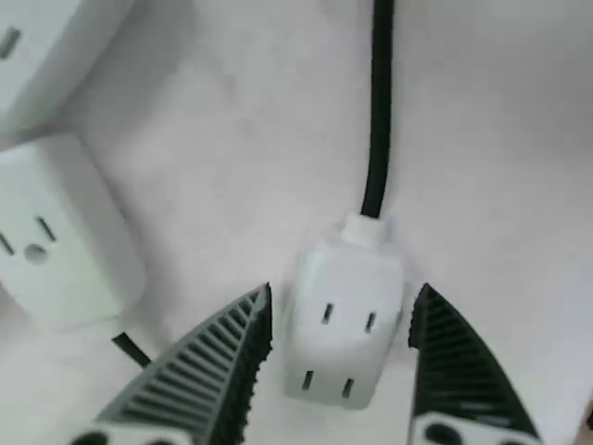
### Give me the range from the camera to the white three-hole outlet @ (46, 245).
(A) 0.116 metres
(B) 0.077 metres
(A) 0.116 metres

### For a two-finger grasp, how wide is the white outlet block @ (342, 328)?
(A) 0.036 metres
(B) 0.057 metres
(A) 0.036 metres

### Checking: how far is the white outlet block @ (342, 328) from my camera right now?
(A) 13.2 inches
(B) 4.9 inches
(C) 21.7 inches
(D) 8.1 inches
(B) 4.9 inches

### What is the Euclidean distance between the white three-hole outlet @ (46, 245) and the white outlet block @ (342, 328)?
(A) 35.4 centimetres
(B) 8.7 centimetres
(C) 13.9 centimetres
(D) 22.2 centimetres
(B) 8.7 centimetres

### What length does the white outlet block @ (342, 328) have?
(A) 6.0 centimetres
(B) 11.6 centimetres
(A) 6.0 centimetres

